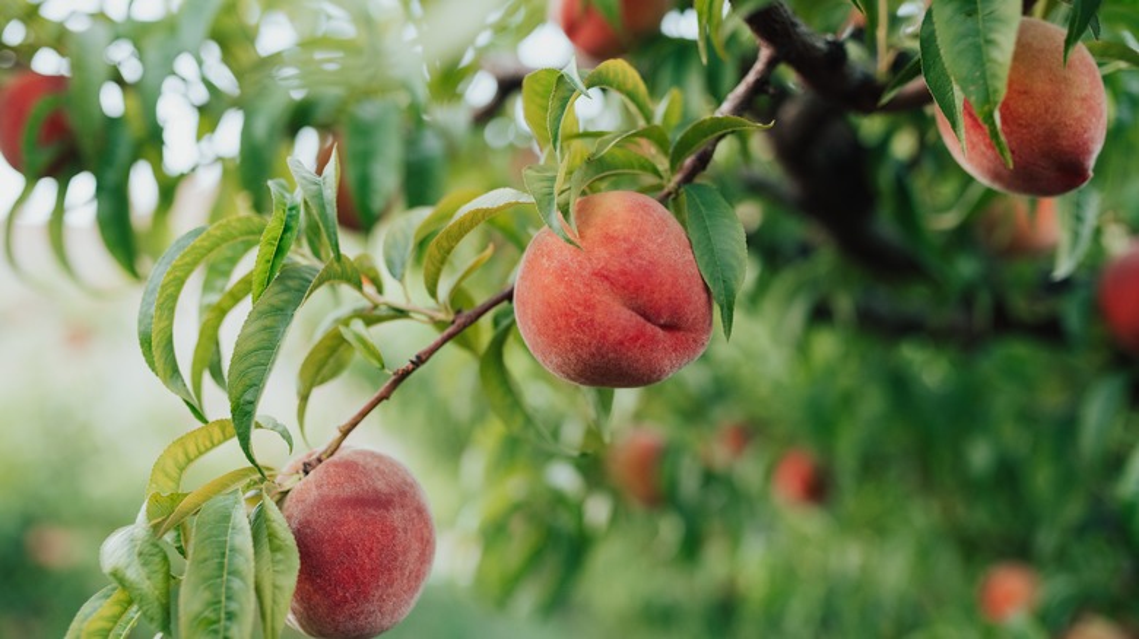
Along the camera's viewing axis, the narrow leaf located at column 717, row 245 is 20.3 inches out.
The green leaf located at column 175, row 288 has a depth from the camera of 20.8 inches.
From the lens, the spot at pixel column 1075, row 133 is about 20.7 inches away.
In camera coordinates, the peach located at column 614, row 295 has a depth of 19.8 inches.
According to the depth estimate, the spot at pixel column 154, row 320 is 20.6 inches from the camera.
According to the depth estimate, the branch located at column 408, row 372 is 20.6 inches from the camera.
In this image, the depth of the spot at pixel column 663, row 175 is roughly 22.3 inches.
